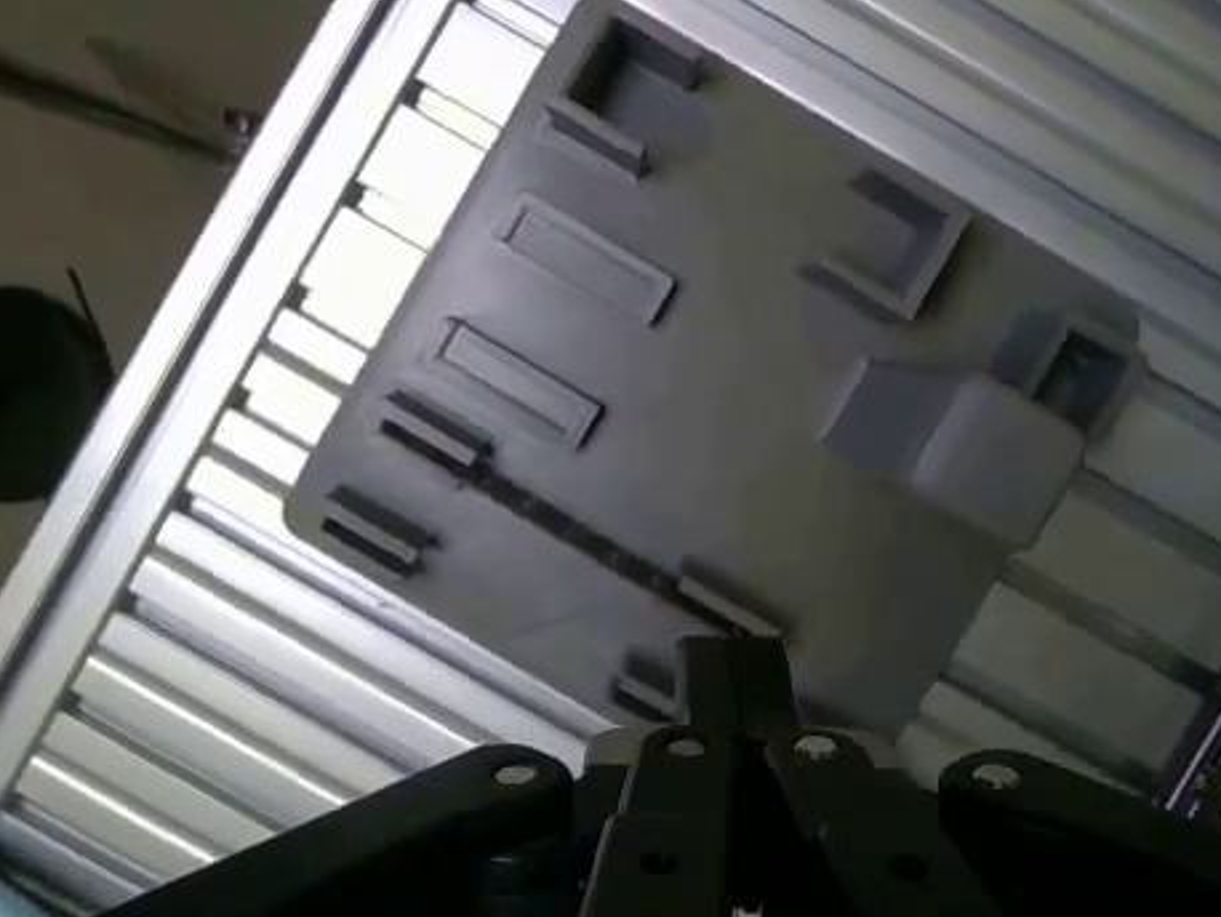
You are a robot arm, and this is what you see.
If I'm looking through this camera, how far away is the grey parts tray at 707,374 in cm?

approx. 34.6cm

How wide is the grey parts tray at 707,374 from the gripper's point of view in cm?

approx. 21.5cm

